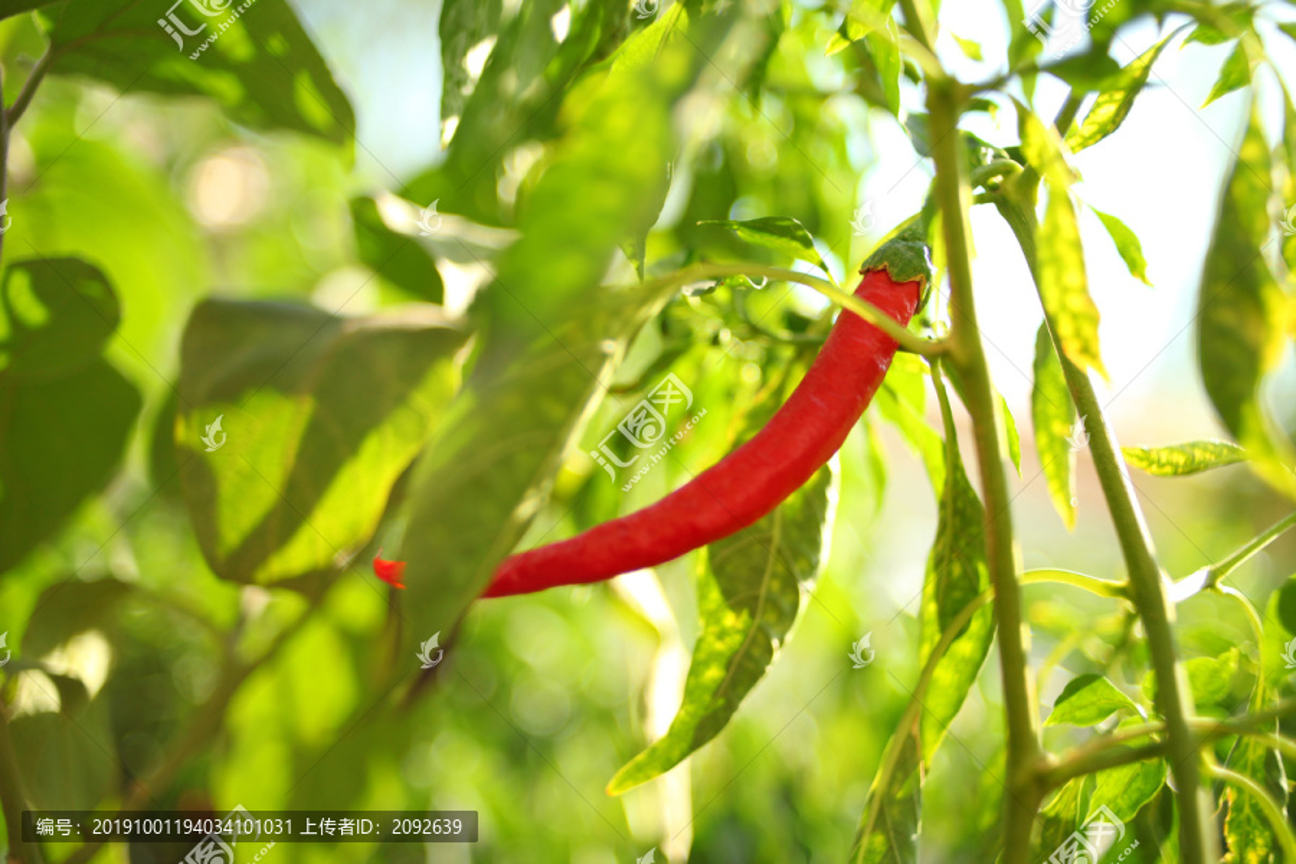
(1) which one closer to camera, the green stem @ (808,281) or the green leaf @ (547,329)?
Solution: The green leaf
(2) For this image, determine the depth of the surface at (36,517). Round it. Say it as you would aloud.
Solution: Twelve inches
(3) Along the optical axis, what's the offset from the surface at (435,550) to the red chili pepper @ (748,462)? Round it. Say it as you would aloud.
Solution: Two inches
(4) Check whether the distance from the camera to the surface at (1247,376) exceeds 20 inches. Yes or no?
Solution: No
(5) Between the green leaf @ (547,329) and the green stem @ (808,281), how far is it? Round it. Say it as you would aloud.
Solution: Three inches
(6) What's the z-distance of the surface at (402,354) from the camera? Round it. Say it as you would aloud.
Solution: Nine inches
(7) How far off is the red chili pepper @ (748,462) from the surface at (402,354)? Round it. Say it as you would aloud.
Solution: Three inches
